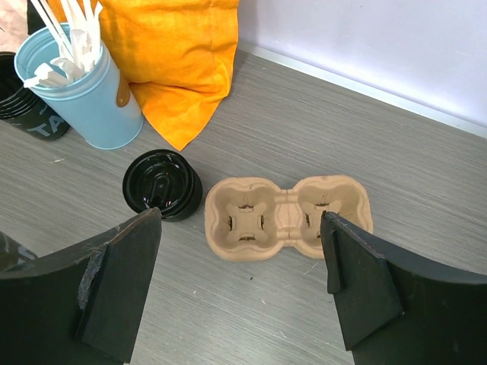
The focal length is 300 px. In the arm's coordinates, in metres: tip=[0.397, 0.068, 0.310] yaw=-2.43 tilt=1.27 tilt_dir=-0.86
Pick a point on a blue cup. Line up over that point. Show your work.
Blue cup: pixel (99, 106)
Going straight down, the gripper lands at: (242, 274)
Gap right in the image ~ -0.193 m
Gap up in the image ~ 0.203 m
Image right, in the arm's axes = (cos(yaw), sin(yaw)) = (cos(-2.43), sin(-2.43)) = (-0.757, -0.653)
Image up, in the arm's axes = (-sin(yaw), cos(yaw)) = (0.653, -0.757)
Move = gap right * image right + gap up * image up = -0.193 * (-0.757, -0.653) + 0.203 * (0.653, -0.757) = (0.279, -0.028) m
Target = tip + move = (0.397, 0.068) + (0.279, -0.028) = (0.676, 0.040) m
Length of the move = sqrt(0.279**2 + (-0.028)**2) = 0.280 m
Lined up already (within 0.02 m)? 0.280 >= 0.02, so no
